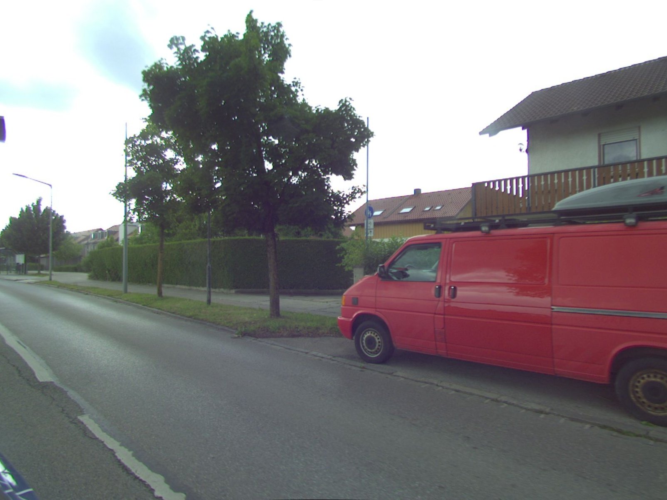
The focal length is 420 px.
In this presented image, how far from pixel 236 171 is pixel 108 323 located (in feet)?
15.7

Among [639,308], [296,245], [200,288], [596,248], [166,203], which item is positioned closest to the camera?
[639,308]

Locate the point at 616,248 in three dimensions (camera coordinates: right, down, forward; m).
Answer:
(2.80, -0.01, 4.22)

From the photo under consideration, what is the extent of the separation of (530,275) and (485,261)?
1.71 ft

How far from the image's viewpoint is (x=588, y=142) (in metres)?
13.4

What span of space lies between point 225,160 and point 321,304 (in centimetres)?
560

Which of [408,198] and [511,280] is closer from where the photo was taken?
[511,280]

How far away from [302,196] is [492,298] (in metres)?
5.04

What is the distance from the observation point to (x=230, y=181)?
1056 centimetres

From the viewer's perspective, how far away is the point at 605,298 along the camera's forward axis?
4.15 metres

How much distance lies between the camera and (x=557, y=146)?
1403 centimetres

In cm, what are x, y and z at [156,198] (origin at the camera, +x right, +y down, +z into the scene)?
(-590, -167, 1364)

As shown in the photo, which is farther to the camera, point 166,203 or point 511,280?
point 166,203

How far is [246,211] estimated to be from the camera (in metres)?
9.14

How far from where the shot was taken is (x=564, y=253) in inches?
178

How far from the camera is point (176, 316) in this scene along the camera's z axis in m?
10.8

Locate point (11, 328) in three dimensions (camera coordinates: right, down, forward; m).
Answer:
(-6.74, 1.60, 8.47)

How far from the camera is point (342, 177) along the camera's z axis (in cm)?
909

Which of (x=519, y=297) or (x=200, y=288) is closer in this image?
(x=519, y=297)

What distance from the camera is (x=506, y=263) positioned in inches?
192

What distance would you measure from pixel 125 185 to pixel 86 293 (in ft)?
23.5

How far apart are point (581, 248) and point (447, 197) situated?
34.3 metres

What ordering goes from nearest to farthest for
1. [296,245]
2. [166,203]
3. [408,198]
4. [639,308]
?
[639,308], [166,203], [296,245], [408,198]
